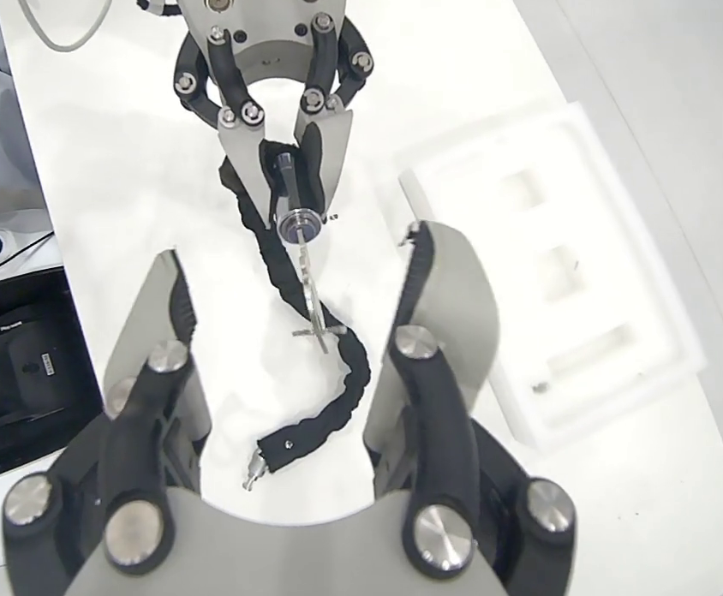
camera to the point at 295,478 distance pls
42.4 cm

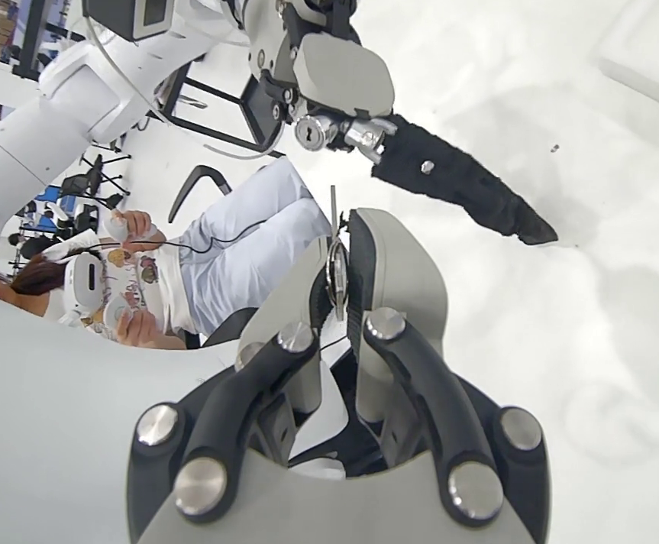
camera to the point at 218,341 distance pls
86.6 cm

